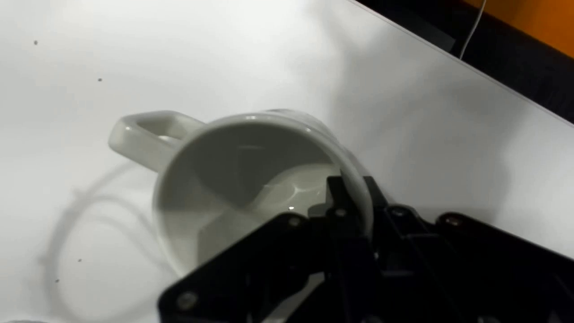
<question>From the viewpoint of this shot, is the spot at pixel (401, 196) under 230mm away? Yes or no?</question>
<answer>No</answer>
<question>The spot at pixel (401, 196) is how far from the spot at pixel (338, 122)?</question>
<answer>Between the spot at pixel (338, 122) and the spot at pixel (401, 196), the distance is 90mm.</answer>
<question>Need depth of the spot at pixel (338, 122) from the camera.</question>
<answer>The photo places the spot at pixel (338, 122) at a depth of 278mm.</answer>
<question>More than 600mm between the camera and the spot at pixel (41, 161)? Yes or no?</question>
<answer>No</answer>
<question>camera to the spot at pixel (554, 14) distance pls</question>
<answer>Looking through the camera, the spot at pixel (554, 14) is about 957mm away.</answer>
